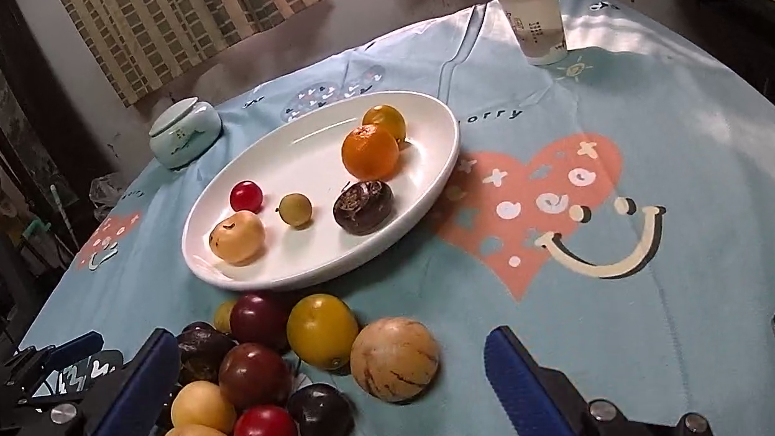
Horizontally, relative to the tan speckled fruit at (396, 356), is the paper cup left or right in the picture?
=> Right
Against the white oval plate at (296, 156), is the paper cup positioned right or left in this shot?
=> Right
To reach the white oval plate at (296, 156) in this image, which way should the tan speckled fruit at (396, 356) go vertically?
=> Up
Along the camera's depth axis, is the tan speckled fruit at (396, 356) farther or closer than the white oval plate at (296, 156)?
=> Closer
Destination is the paper cup. Moving the tan speckled fruit at (396, 356) there: closer to the camera or farther from the camera?
=> Farther
To get to the paper cup, what vertical direction in the photo does the tan speckled fruit at (396, 356) need to move in?
=> Up
Is the width of the tan speckled fruit at (396, 356) too great for fingers that open to 6 centimeters?
=> No
